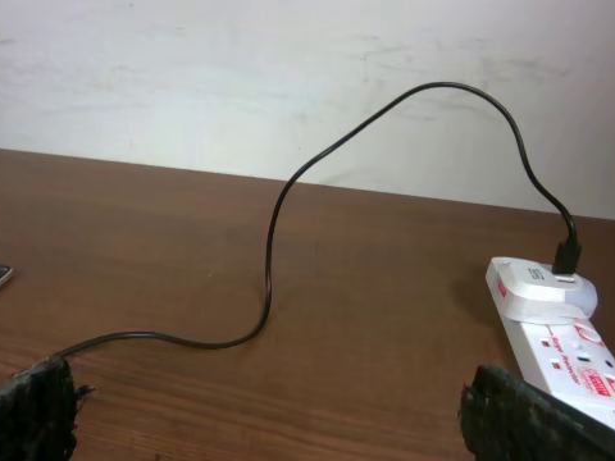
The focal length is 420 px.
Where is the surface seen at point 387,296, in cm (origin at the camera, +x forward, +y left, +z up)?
(41.0, -7.7, -6.4)

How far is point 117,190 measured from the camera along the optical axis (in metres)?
0.563

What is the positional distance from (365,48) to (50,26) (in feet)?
1.462

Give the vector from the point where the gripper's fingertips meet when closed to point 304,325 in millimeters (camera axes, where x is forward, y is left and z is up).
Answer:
(269, -4, -48)

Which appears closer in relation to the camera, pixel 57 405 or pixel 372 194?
pixel 57 405

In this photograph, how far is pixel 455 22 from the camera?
51.6 centimetres

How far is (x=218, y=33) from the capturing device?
547mm

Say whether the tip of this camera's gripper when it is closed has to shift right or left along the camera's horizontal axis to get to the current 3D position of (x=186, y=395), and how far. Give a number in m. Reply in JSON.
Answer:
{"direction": "left", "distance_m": 0.078}

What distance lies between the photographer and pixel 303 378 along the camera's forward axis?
0.312m

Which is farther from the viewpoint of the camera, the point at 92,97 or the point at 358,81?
the point at 92,97

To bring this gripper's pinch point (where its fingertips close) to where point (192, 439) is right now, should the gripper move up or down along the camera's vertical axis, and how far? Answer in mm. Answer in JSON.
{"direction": "down", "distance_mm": 99}

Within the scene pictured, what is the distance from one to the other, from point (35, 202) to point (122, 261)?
0.196 meters

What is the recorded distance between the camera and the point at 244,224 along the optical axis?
0.510 metres

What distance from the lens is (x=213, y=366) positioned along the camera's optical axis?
31.2 cm

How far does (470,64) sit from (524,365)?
0.375 metres

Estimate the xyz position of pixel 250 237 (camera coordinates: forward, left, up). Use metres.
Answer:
(0.483, 0.067, -0.008)

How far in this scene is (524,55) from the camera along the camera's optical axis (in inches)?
20.73

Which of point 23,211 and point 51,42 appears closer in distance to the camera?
point 23,211

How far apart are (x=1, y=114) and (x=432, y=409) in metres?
0.743

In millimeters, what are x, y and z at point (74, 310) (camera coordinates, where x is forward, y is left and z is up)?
(349, 204, -71)

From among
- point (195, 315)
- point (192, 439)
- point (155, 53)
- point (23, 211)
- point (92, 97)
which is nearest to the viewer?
point (192, 439)

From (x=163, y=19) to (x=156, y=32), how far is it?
0.063ft

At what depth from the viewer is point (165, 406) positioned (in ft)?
0.911

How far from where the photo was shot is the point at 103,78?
23.22 inches

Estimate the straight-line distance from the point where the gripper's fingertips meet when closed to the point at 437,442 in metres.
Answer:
0.231

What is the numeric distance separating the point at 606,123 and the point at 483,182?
156 millimetres

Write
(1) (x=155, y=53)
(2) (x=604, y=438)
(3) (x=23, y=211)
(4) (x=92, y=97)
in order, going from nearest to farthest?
(2) (x=604, y=438) → (3) (x=23, y=211) → (1) (x=155, y=53) → (4) (x=92, y=97)
